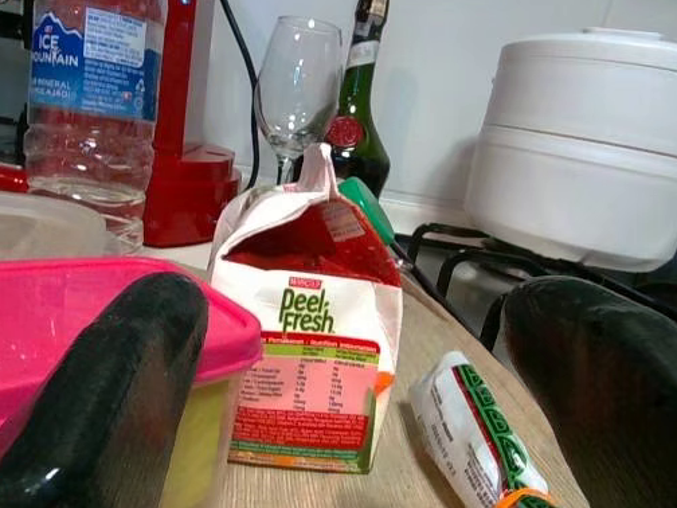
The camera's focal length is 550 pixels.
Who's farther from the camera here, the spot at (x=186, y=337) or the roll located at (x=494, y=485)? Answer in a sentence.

Given the spot at (x=186, y=337) and the roll located at (x=494, y=485), the farther one from the lens is the roll located at (x=494, y=485).

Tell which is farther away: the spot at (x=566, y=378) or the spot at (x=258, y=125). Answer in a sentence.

Comparing the spot at (x=258, y=125) and the spot at (x=566, y=378), the more distant object is the spot at (x=258, y=125).

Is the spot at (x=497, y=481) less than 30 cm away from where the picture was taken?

Yes.

